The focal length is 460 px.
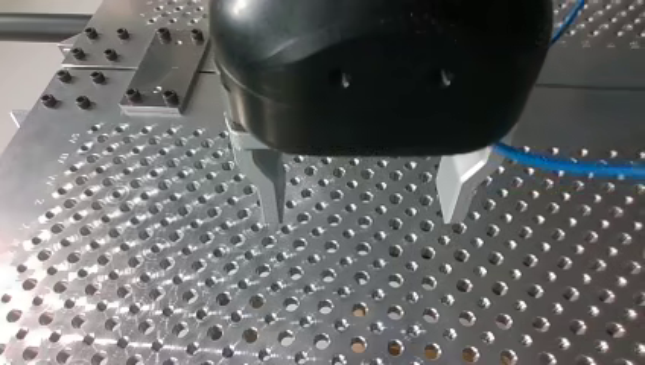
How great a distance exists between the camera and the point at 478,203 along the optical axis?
30.2cm

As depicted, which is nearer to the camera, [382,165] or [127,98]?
[382,165]

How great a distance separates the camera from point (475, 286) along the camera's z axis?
268 millimetres

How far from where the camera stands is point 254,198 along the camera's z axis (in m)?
0.31

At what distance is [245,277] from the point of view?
27.7cm

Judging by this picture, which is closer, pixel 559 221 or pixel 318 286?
pixel 318 286

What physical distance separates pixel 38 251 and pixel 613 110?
0.41 m

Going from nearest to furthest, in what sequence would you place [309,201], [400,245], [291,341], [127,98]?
[291,341], [400,245], [309,201], [127,98]

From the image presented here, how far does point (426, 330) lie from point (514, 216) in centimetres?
9.8

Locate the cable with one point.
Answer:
[563, 163]

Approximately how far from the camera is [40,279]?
0.28 m

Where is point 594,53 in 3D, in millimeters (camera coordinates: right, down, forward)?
(222, -119, 387)

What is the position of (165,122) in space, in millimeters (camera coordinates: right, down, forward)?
(-125, -57, 356)

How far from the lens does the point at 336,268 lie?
10.95 inches

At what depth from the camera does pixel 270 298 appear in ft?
0.88

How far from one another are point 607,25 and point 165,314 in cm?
43.1

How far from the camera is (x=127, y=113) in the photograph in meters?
0.36

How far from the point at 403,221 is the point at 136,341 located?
0.17 m
